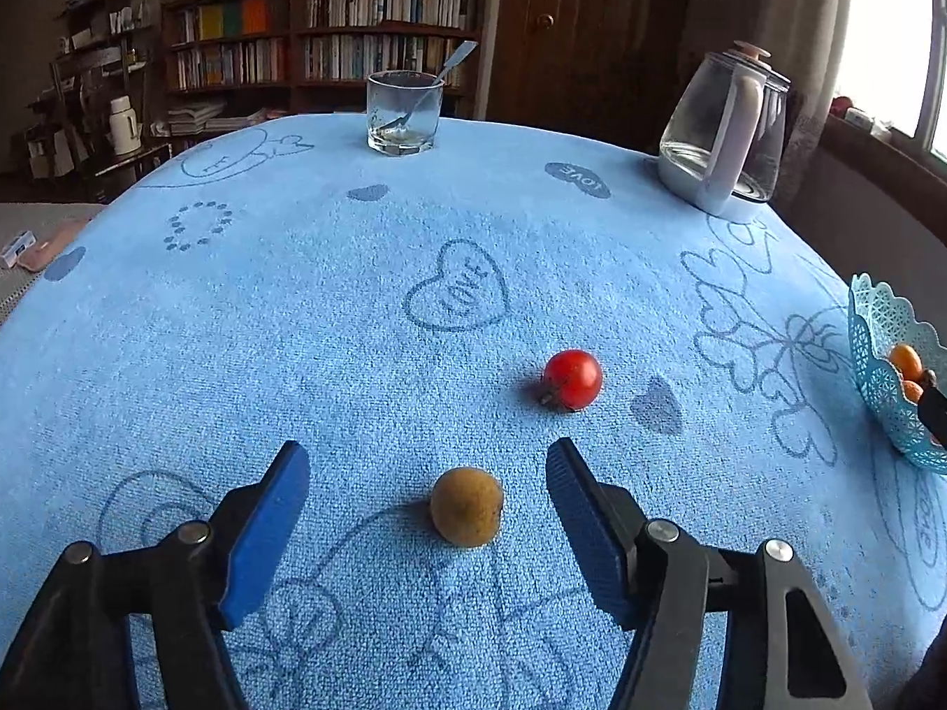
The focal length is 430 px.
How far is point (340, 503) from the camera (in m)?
0.147
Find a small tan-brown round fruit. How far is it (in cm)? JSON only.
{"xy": [465, 506], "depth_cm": 13.0}
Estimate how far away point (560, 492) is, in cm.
10.1
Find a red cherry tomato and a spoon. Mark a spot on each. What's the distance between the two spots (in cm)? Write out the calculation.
Red cherry tomato: pixel (572, 379), depth ≈ 17.8 cm
Spoon: pixel (458, 58), depth ≈ 32.6 cm
Offset across the image ≈ 26.7 cm
Depth offset = 32.6 − 17.8 = 14.8 cm
Straight-line distance = √(offset across the image² + depth offset²) = √(26.7² + 14.8²) = 30.5 cm
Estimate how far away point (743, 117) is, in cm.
27.9
